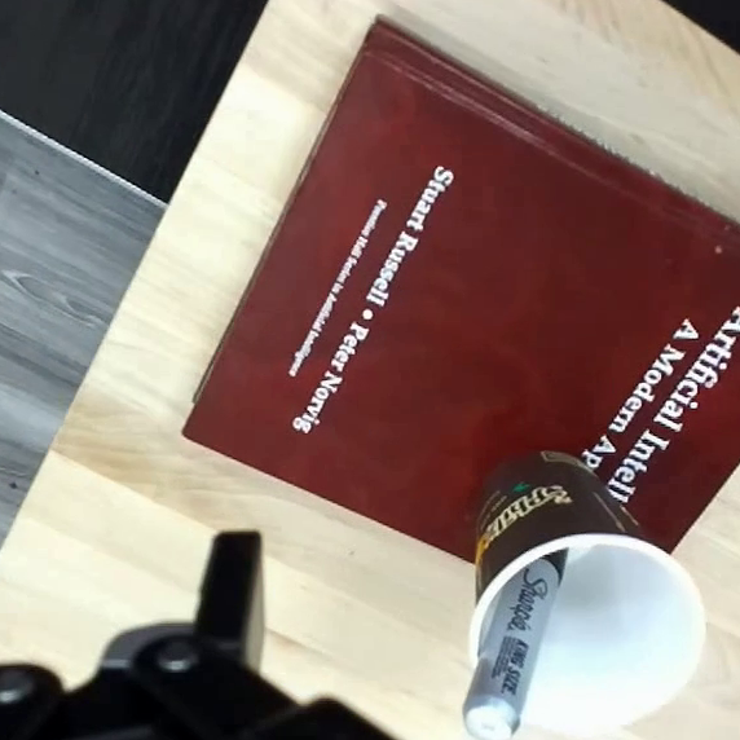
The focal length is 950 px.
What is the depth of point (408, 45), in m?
0.367
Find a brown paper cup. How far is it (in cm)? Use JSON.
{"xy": [556, 512], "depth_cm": 37.0}
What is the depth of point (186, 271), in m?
0.446
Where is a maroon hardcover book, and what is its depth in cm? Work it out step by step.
Pixel: (512, 285)
Edges: (277, 224), (726, 478)
Span in the image = √((726 − 277)² + (478 − 224)²) = 516 px
Actual span ≈ 24.0 cm
Depth = focal length × actual span ÷ span in the image = 950 × 24.0 ÷ 516 = 44.2 cm
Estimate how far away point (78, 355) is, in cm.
139.0
